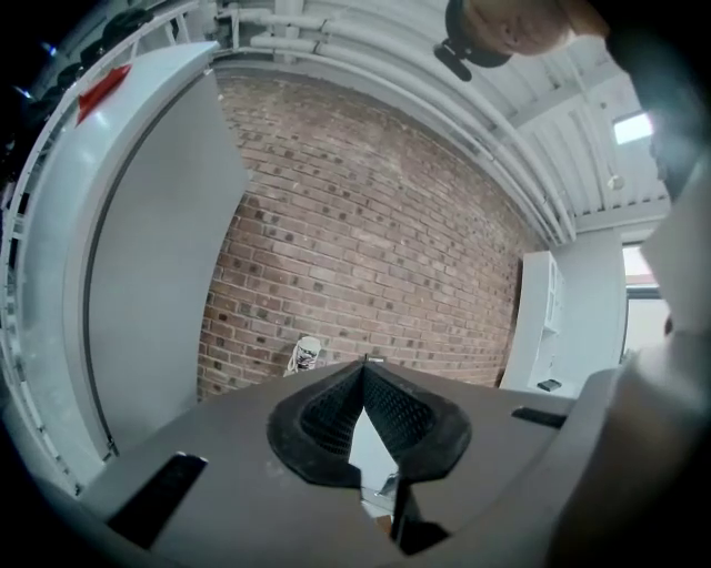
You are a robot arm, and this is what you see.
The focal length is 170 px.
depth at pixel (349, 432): 3.4 inches
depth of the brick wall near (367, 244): 30.9 inches
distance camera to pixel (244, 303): 24.6 inches
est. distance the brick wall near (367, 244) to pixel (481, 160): 56.6 inches
